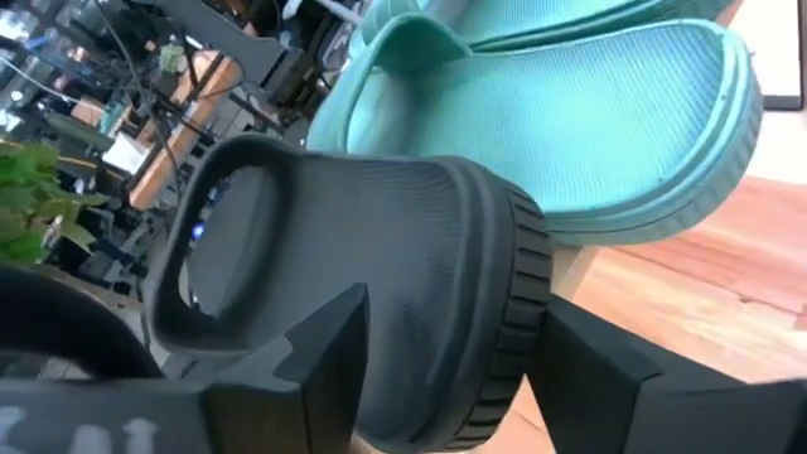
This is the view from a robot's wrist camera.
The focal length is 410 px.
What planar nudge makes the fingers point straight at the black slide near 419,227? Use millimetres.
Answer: left: 6 / up: 16
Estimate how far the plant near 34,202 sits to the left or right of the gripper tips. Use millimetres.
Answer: left: 292
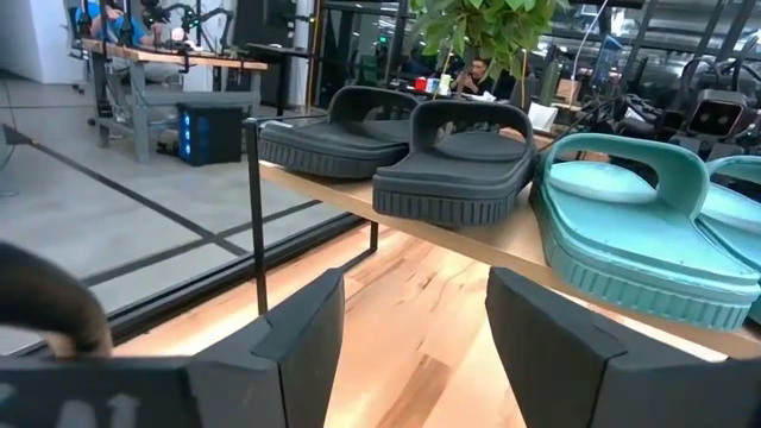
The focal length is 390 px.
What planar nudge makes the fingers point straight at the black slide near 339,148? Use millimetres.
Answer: left: 40 / up: 11
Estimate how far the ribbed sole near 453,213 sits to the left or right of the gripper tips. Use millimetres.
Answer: right: 29
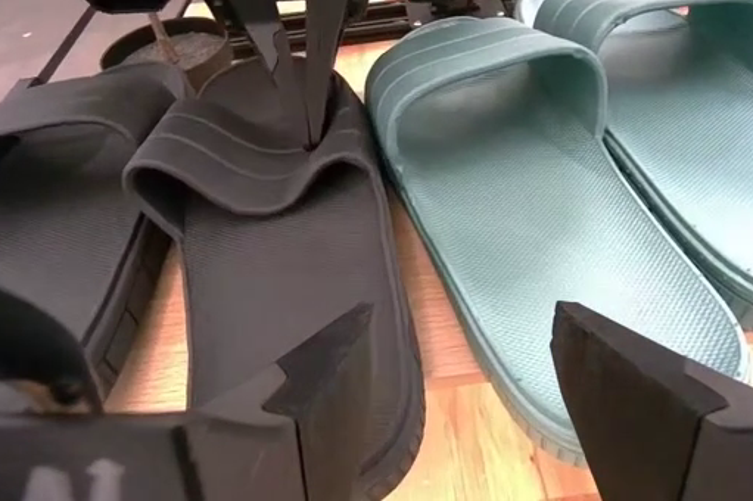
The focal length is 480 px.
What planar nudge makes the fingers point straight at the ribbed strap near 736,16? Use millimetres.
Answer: right: 146 / up: 80
